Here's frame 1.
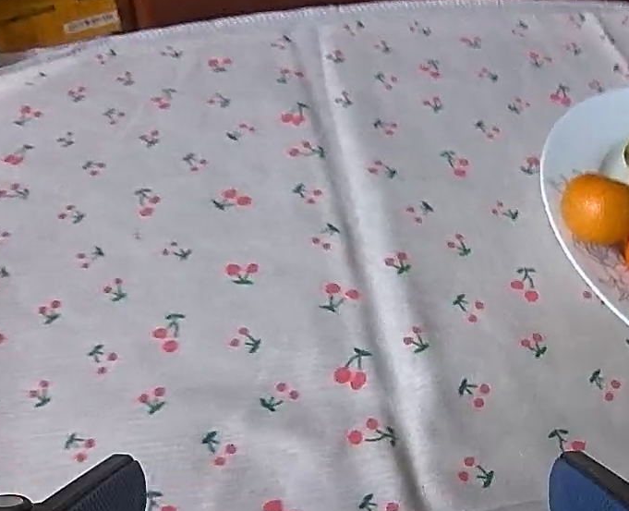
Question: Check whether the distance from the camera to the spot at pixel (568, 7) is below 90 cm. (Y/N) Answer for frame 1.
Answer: Y

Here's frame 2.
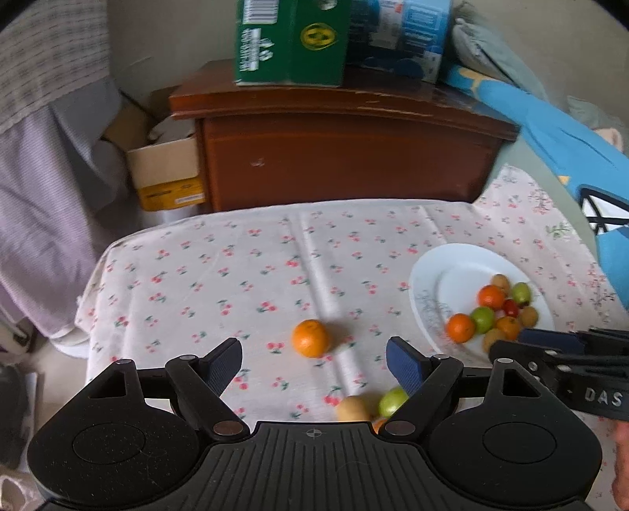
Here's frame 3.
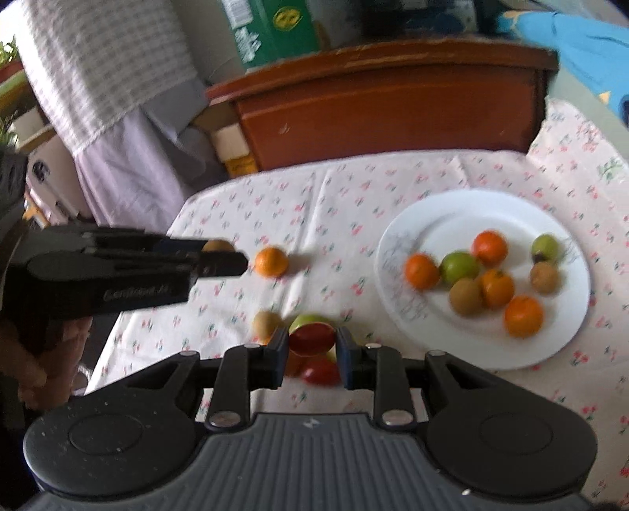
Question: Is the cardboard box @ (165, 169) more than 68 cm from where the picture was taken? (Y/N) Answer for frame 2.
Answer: N

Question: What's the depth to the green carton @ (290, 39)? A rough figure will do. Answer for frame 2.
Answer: 23 cm

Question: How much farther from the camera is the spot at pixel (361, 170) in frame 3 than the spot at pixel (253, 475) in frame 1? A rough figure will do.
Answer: 15 cm

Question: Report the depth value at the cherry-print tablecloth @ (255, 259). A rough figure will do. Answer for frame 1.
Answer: 30 cm

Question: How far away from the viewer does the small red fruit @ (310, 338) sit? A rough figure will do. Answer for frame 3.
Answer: 14 cm

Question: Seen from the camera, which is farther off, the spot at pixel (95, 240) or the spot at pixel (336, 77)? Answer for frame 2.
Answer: the spot at pixel (95, 240)

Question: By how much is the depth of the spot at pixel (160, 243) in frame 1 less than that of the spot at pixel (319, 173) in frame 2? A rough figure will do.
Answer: 6 cm

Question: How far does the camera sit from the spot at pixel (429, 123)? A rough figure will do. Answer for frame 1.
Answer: 36 cm

